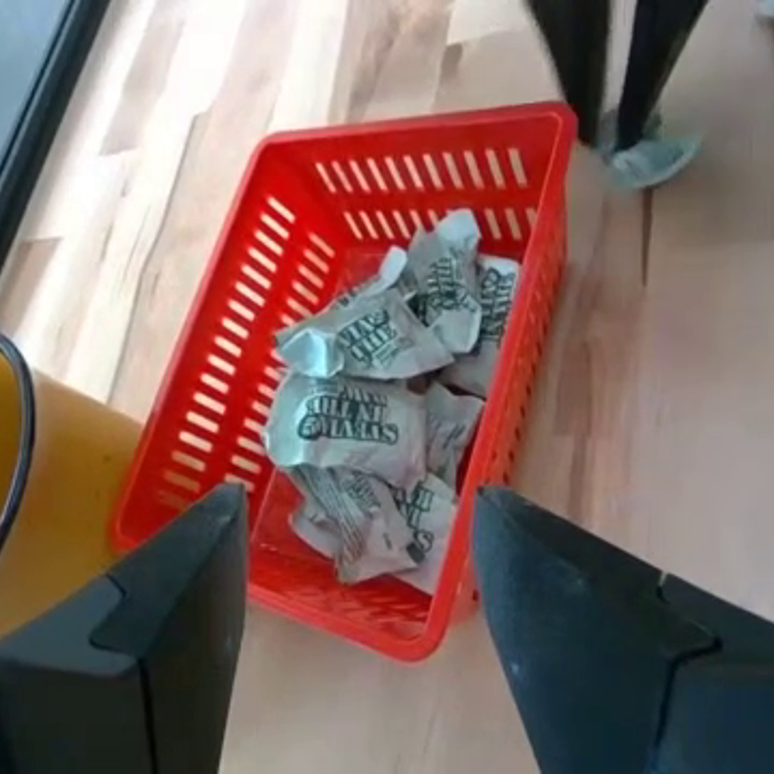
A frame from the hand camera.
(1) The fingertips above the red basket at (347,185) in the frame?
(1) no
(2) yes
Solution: 1
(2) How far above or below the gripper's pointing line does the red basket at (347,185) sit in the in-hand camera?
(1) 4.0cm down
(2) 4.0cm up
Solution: 2
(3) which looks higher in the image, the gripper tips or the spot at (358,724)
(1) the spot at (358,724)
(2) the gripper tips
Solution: 2
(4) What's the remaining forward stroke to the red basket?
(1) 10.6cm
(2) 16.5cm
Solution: 2
